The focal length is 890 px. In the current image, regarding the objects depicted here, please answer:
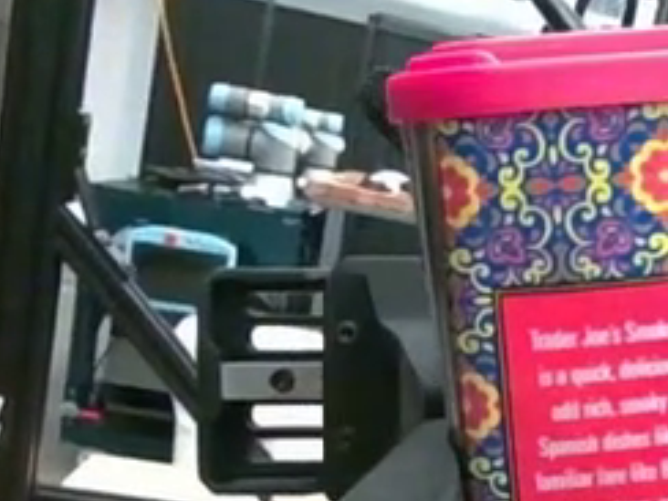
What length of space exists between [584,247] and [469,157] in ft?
0.048

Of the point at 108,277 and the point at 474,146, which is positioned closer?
the point at 474,146

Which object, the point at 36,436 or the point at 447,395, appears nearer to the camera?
the point at 447,395

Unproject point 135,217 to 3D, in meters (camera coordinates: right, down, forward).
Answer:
(-0.527, -0.086, 2.691)

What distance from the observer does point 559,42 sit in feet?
0.284

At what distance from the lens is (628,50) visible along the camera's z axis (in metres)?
0.086

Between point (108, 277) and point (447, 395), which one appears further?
point (108, 277)

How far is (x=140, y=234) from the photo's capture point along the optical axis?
264.0 cm

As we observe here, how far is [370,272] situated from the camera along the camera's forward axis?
0.713 feet

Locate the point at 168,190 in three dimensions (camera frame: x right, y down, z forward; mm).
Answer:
(-450, -168, 2759)

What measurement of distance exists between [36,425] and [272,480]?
1.437 feet

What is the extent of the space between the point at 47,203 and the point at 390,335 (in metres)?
0.447

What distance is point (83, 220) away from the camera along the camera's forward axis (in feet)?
2.014

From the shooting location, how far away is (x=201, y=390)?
0.234 metres

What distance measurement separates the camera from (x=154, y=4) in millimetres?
4104

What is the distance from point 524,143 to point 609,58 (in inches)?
0.46

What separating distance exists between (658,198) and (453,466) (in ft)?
0.113

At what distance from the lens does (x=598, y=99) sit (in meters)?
0.085

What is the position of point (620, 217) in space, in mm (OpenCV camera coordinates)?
(29, -3, 86)

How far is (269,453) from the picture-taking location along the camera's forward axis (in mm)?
244

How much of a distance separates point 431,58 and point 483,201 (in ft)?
0.050
